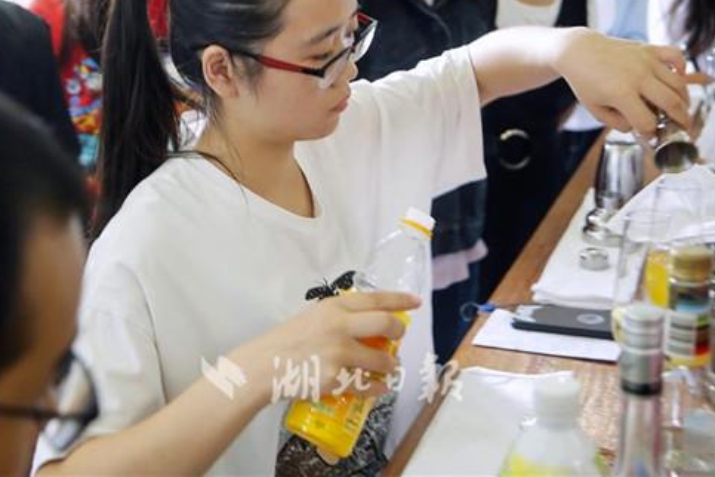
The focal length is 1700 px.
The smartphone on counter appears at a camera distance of 7.3 feet.
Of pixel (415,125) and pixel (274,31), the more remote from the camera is pixel (415,125).
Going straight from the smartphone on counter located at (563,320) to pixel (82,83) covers 4.0 feet.
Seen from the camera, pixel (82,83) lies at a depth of 10.2 feet.
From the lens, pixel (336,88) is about 6.7 feet away.
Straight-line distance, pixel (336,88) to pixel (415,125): 1.1 feet.
